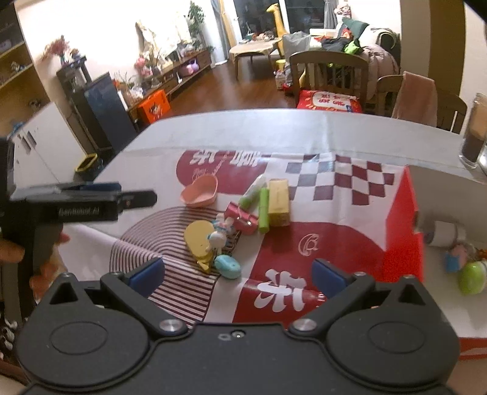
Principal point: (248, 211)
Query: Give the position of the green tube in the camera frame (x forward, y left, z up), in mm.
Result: 341, -38, -8
